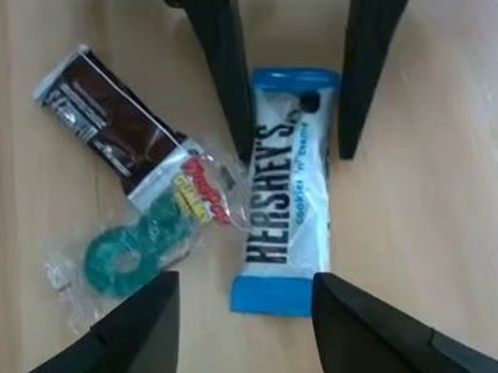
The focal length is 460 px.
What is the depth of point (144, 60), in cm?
19.0
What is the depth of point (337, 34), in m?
0.19
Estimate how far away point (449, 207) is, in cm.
16.0
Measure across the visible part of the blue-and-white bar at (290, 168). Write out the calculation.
Physical size ≈ 9.2 cm
Endpoints: (276, 315), (301, 67)
Apparent size = √((301 − 276)² + (315 − 67)²) = 249 px
